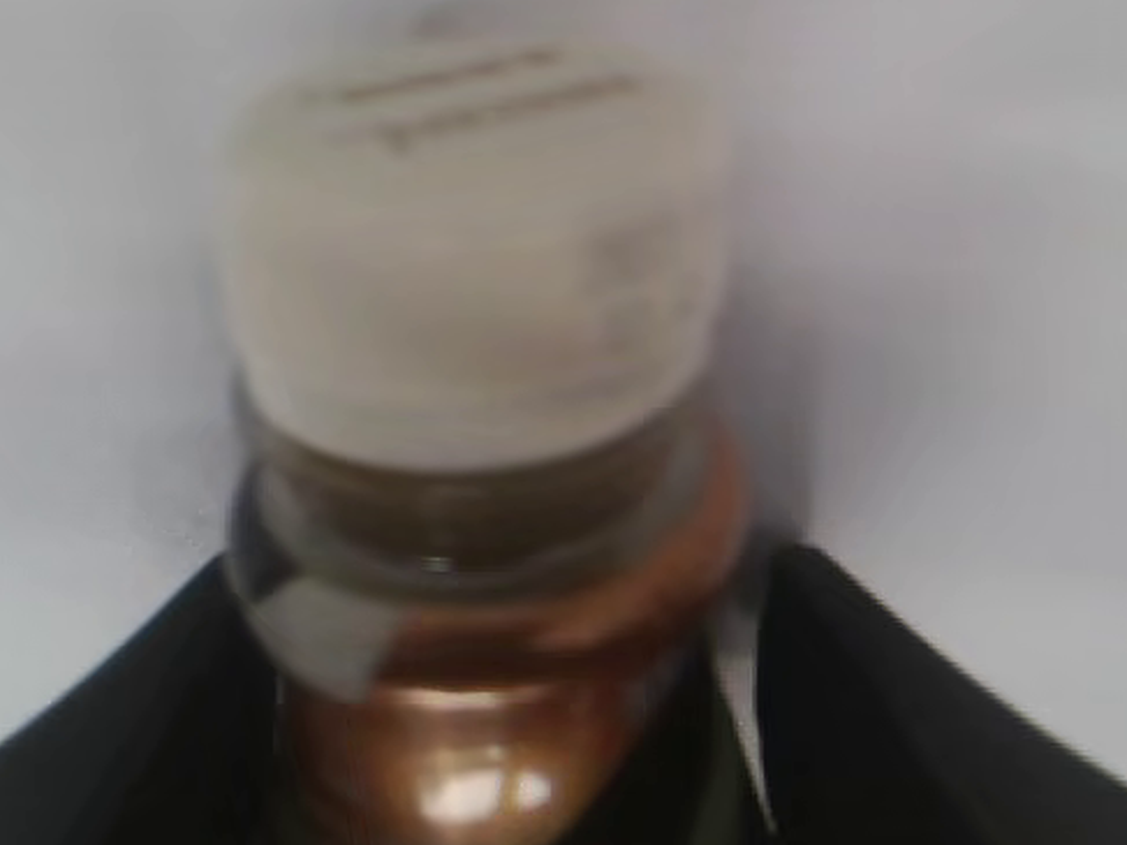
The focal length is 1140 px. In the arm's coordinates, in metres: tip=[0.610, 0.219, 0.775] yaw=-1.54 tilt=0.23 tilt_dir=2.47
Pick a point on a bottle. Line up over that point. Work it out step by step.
Bottle: at (475, 695)
Spot straight below the gripper: (528, 584)
Offset right in the image ≈ 0.000 m
Offset up in the image ≈ 0.025 m, ignoring height (the point only appears below the landing spot because of the viewpoint)
Image right, in the arm's axes = (cos(yaw), sin(yaw)) = (cos(-1.54), sin(-1.54)) = (0.031, -1.000)
Image up, in the arm's axes = (-sin(yaw), cos(yaw)) = (1.000, 0.031)
Move = offset right * image right + offset up * image up = 0.000 * (0.031, -1.000) + 0.025 * (1.000, 0.031) = (0.025, 0.001) m
New position = tip + move = (0.610, 0.219) + (0.025, 0.001) = (0.635, 0.220) m
Distance to move = sqrt(0.025^2 + 0.001^2) = 0.025 m
Lined up before moving (within 0.02 m)? 0.025 >= 0.02, so no
